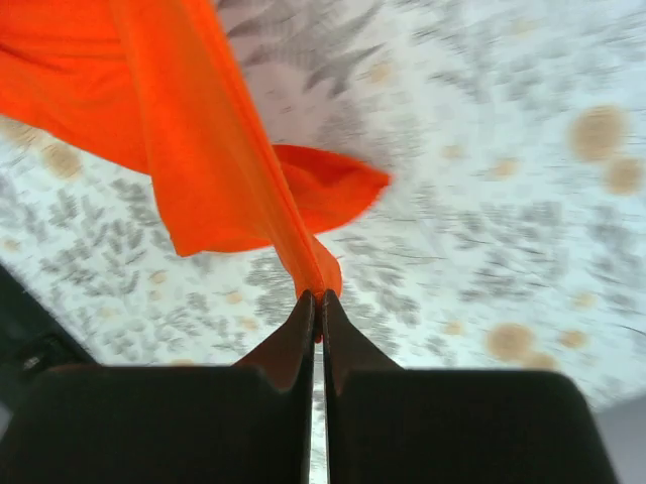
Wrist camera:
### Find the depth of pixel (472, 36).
26.7 centimetres

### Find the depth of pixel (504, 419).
3.0 centimetres

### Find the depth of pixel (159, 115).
26.3 centimetres

